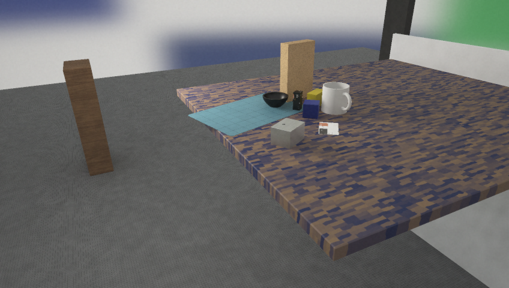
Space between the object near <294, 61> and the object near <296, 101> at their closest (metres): 0.057
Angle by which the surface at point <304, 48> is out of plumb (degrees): 0
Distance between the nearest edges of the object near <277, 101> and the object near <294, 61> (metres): 0.009
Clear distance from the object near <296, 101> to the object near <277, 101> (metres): 0.024
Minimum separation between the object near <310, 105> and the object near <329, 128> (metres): 0.025
